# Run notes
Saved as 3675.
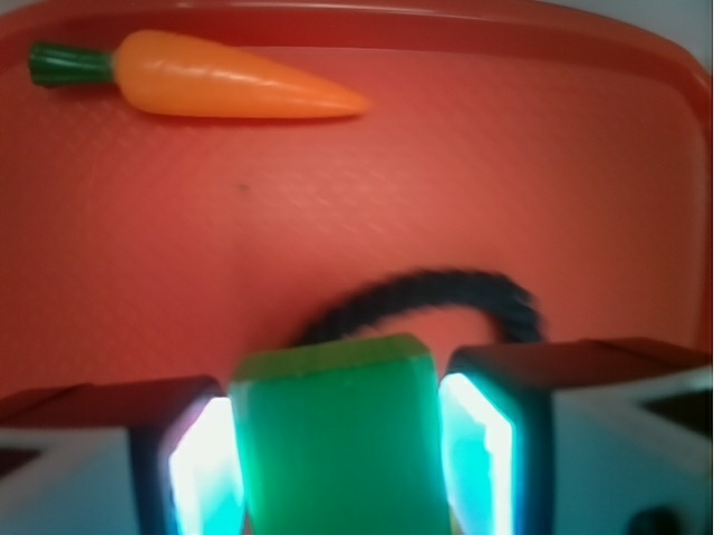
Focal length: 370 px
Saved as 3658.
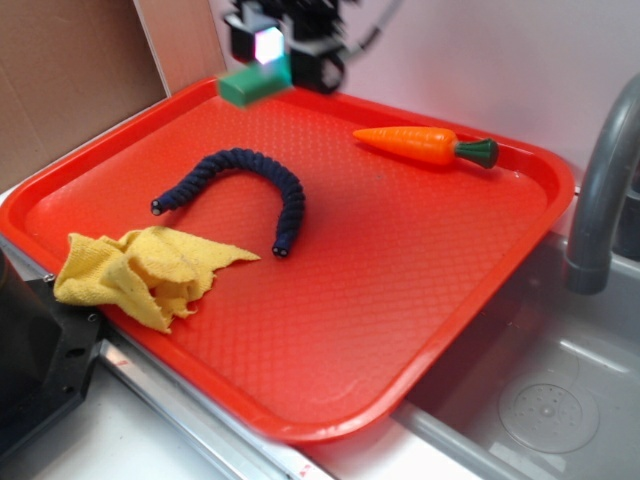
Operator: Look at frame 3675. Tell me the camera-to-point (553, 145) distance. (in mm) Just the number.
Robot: 156
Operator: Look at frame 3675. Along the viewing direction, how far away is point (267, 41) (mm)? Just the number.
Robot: 131
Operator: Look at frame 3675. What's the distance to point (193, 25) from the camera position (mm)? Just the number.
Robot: 120
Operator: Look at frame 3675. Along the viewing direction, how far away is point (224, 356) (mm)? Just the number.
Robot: 150
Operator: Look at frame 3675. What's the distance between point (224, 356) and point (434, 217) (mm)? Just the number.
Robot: 104
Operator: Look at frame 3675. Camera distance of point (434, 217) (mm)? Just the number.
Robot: 153
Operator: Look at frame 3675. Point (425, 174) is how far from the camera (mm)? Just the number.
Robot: 150
